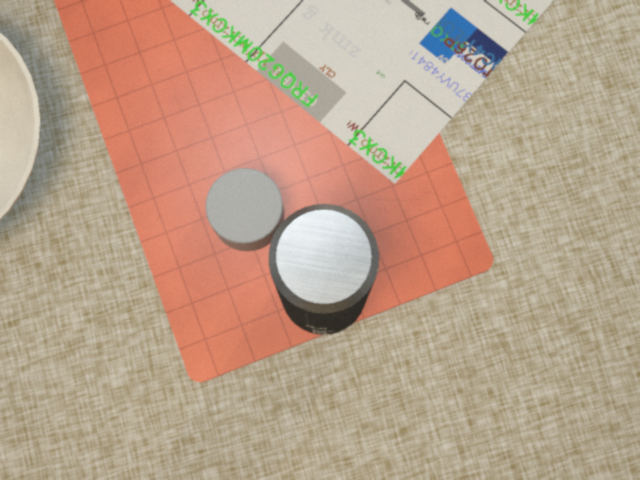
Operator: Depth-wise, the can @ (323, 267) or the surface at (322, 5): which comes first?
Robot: can @ (323, 267)
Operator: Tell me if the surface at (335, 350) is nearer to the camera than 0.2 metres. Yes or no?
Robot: no
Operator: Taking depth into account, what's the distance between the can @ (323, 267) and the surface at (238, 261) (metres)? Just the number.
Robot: 0.146
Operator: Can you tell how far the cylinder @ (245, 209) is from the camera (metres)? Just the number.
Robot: 0.529
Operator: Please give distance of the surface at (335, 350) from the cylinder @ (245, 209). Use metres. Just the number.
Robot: 0.103
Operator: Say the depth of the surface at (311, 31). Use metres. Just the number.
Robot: 0.581
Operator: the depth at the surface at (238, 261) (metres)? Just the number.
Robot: 0.553
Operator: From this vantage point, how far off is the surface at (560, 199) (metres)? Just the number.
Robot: 0.562
